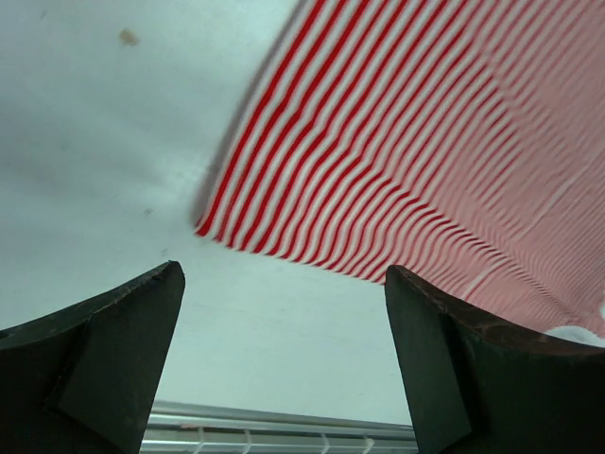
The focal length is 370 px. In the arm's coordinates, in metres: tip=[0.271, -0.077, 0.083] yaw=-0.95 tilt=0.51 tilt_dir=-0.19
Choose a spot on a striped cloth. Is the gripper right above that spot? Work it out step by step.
Striped cloth: at (423, 136)
Spot straight below the gripper: (239, 201)
Error right in the picture ≈ 0.114 m
Error up in the picture ≈ 0.024 m
Picture right, in the arm's axes = (cos(yaw), sin(yaw)) = (cos(-0.95), sin(-0.95)) = (0.582, -0.813)
Picture up, in the arm's axes = (-sin(yaw), cos(yaw)) = (0.813, 0.582)
Move = error right * picture right + error up * picture up = 0.114 * (0.582, -0.813) + 0.024 * (0.813, 0.582) = (0.086, -0.079) m
Goal = tip + move = (0.271, -0.077) + (0.086, -0.079) = (0.357, -0.156) m
Length of the move = sqrt(0.086^2 + (-0.079)^2) = 0.117 m
Lined up (within 0.02 m)? 0.117 >= 0.02, so no
